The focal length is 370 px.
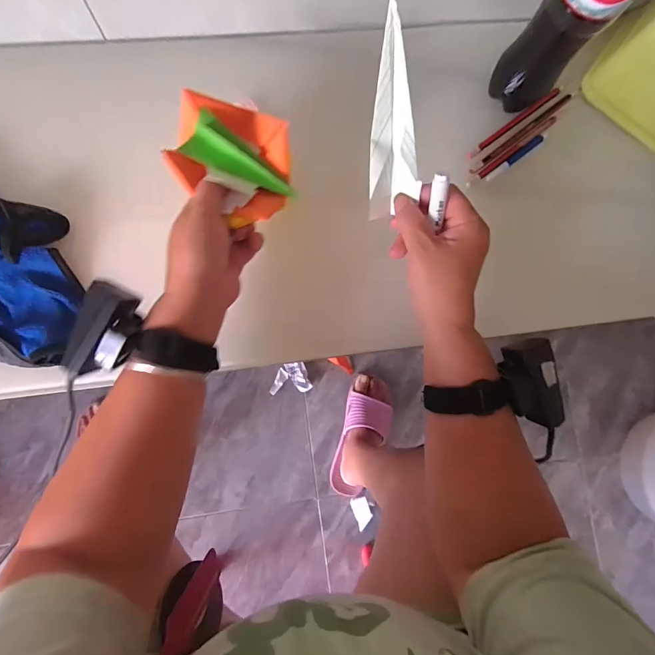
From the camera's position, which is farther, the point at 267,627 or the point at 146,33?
the point at 146,33

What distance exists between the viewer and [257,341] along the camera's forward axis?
418 millimetres

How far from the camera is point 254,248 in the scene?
336mm

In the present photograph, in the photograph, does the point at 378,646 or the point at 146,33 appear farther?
the point at 146,33

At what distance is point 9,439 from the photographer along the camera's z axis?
76.7 centimetres

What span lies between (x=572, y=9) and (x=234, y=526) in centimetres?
90.8

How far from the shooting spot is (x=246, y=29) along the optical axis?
38.8 centimetres

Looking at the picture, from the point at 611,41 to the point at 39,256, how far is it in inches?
25.06

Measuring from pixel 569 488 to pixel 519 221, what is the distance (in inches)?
26.01

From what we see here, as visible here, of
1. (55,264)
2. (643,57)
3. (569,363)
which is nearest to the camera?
(55,264)

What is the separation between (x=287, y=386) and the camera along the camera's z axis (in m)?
0.805

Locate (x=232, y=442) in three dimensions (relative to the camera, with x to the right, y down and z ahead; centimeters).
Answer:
(-20.7, 24.9, 78.6)

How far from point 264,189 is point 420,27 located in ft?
0.915

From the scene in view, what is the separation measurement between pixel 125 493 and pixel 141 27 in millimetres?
430

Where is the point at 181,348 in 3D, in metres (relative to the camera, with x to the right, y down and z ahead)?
(-0.110, 0.016, 0.273)

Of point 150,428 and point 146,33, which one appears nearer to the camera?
point 150,428

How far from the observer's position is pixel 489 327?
1.936 feet

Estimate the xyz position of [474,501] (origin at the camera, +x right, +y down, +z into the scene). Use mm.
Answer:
(124, 148, 315)

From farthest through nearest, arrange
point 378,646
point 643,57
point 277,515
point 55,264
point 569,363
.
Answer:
1. point 569,363
2. point 277,515
3. point 643,57
4. point 55,264
5. point 378,646

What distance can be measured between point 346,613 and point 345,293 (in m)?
0.301

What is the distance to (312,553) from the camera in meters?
0.775

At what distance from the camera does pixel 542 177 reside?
0.492 metres

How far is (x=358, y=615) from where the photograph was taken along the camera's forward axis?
0.830 ft
